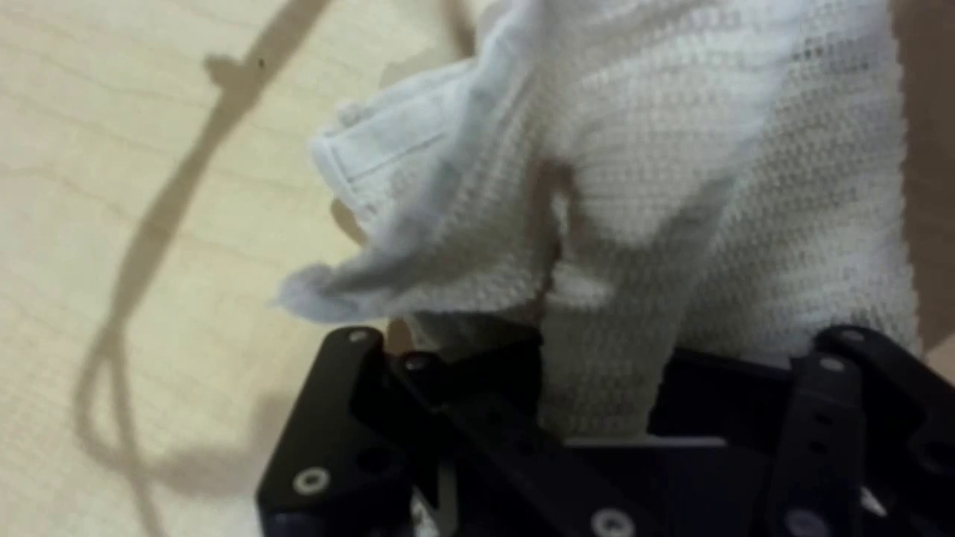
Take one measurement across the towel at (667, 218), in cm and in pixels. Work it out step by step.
Real size ≈ 13.6 cm
Endpoints: (357, 218), (900, 218)
Apparent size = 900 − 357 = 543 px
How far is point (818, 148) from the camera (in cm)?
12.7
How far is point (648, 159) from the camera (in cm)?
11.7
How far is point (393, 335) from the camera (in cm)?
15.3
